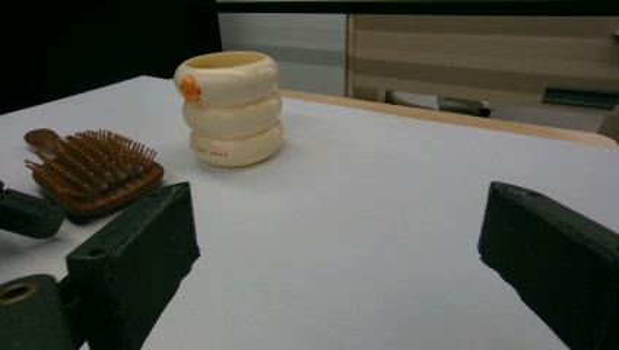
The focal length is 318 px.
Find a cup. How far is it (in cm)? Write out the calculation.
Location: (232, 107)
Opposite edges: (183, 115), (281, 102)
Apparent size = sqrt((281 - 183)^2 + (115 - 102)^2) = 99 px
Physical size ≈ 9.7 cm
Depth = focal length * physical size / apparent size = 318 * 9.7 / 99 = 31.2 cm
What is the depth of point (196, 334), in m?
0.179
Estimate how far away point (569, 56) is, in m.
1.101
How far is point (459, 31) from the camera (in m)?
1.231
